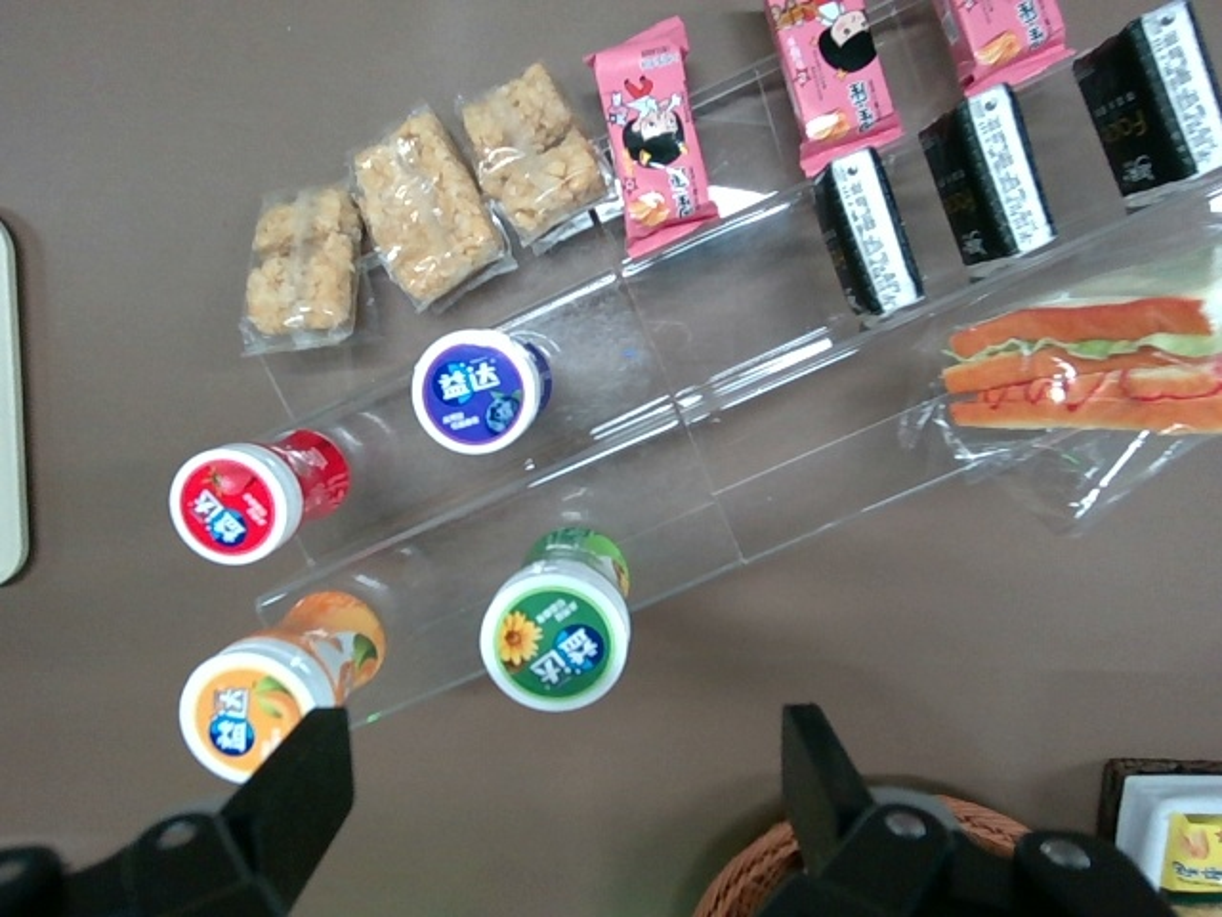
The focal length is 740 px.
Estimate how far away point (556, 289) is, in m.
0.479
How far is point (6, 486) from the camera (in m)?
0.512
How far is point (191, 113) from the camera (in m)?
0.479
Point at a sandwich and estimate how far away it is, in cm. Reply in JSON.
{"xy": [1131, 363], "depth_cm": 25.2}
